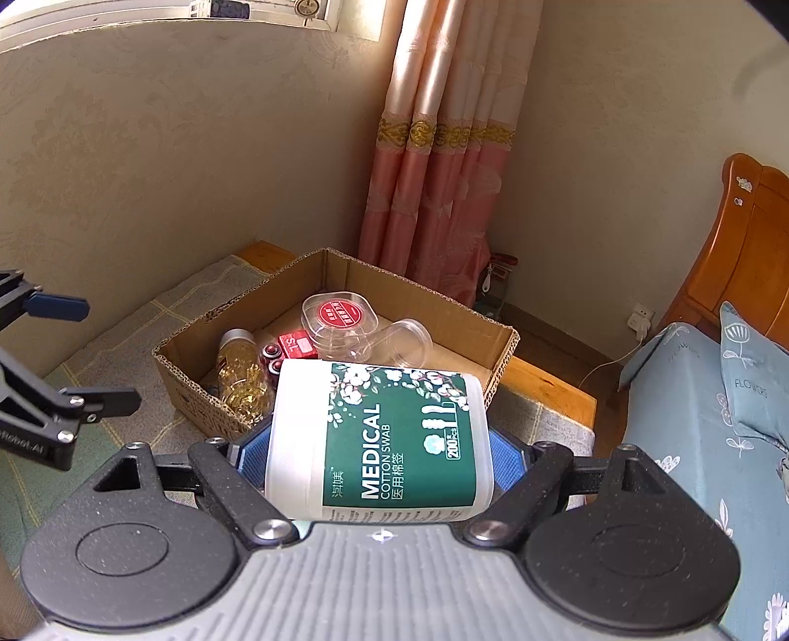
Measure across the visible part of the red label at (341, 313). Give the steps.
Real span ≈ 4.5 cm
Opposite edges: (318, 309), (361, 318)
Span in pixels = sqrt((361 - 318)^2 + (318 - 309)^2) = 44 px
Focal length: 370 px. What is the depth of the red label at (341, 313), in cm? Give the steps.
Depth = focal length * real span / span in pixels = 370 * 4.5 / 44 = 37.8 cm
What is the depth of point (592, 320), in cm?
126.2
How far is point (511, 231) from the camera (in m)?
1.263
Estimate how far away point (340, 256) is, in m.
0.430
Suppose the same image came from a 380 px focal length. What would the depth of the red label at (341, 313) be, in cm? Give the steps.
Depth = focal length * real span / span in pixels = 380 * 4.5 / 44 = 38.9 cm
